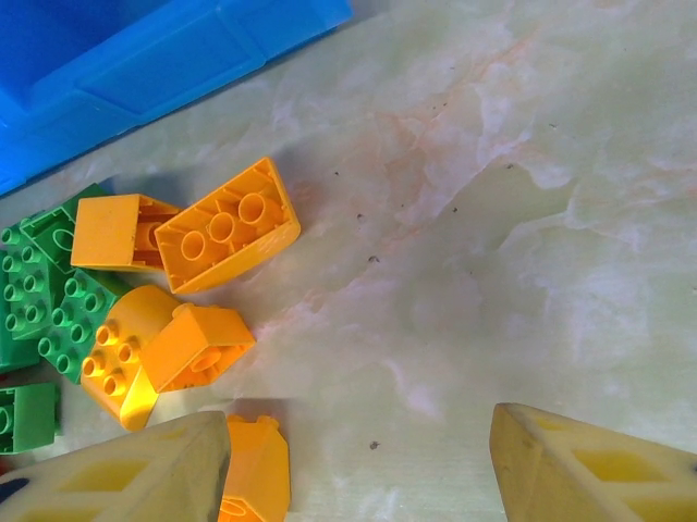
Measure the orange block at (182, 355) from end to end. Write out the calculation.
True size ≈ 4.3 cm
Opposite edges: (152, 384), (233, 309)
Size in pixels = √((233 − 152)² + (384 − 309)²) = 110 px
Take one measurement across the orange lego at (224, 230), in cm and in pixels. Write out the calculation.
True size ≈ 3.5 cm
Opposite edges: (204, 198), (249, 267)
Size in pixels = √((249 − 204)² + (267 − 198)²) = 82 px
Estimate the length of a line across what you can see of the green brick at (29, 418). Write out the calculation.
True size ≈ 3.1 cm
Opposite edges: (29, 385), (29, 449)
Size in pixels = 449 − 385 = 64 px
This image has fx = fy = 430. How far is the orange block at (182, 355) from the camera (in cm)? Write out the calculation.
Depth = focal length × true size ÷ size in pixels = 430 × 4.3 ÷ 110 = 16.8 cm
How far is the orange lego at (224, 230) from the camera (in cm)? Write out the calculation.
Depth = focal length × true size ÷ size in pixels = 430 × 3.5 ÷ 82 = 18.4 cm
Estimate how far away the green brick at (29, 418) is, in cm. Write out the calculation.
Depth = focal length × true size ÷ size in pixels = 430 × 3.1 ÷ 64 = 20.8 cm
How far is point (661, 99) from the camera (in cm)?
14.1
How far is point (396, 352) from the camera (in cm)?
16.3
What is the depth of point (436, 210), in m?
0.165
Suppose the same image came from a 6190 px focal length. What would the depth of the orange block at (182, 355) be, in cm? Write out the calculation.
Depth = focal length × true size ÷ size in pixels = 6190 × 4.3 ÷ 110 = 242.0 cm
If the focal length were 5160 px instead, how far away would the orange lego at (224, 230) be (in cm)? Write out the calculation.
Depth = focal length × true size ÷ size in pixels = 5160 × 3.5 ÷ 82 = 220.2 cm
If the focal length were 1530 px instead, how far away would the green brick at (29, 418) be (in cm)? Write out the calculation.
Depth = focal length × true size ÷ size in pixels = 1530 × 3.1 ÷ 64 = 74.1 cm
